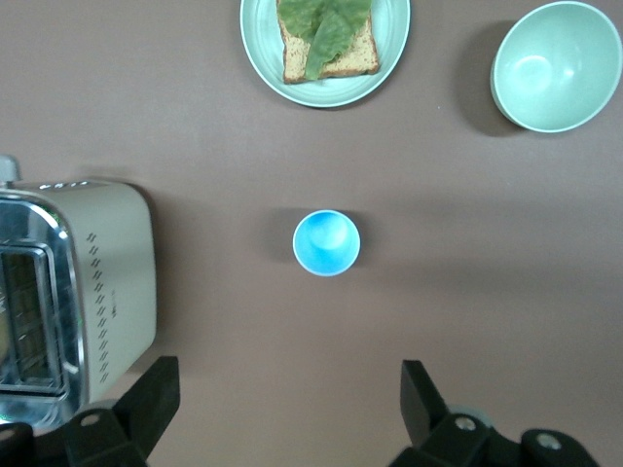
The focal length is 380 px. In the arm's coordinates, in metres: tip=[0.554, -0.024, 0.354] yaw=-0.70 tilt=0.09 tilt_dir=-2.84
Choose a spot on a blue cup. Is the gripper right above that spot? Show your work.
Blue cup: at (325, 242)
Where the gripper would land: (320, 240)
Offset right in the picture: about 0.008 m
Offset up in the picture: about -0.003 m
Picture right, in the arm's axes = (cos(yaw), sin(yaw)) = (cos(-0.70), sin(-0.70)) = (0.765, -0.644)
Picture up, in the arm's axes = (-sin(yaw), cos(yaw)) = (0.644, 0.765)
Move = offset right * picture right + offset up * picture up = 0.008 * (0.765, -0.644) + (-0.003) * (0.644, 0.765) = (0.004, -0.007) m
Goal = tip + move = (0.554, -0.024) + (0.004, -0.007) = (0.558, -0.031) m
Length of the move = sqrt(0.004^2 + (-0.007)^2) = 0.008 m
Lined up (within 0.02 m)? 0.008 < 0.02, so yes
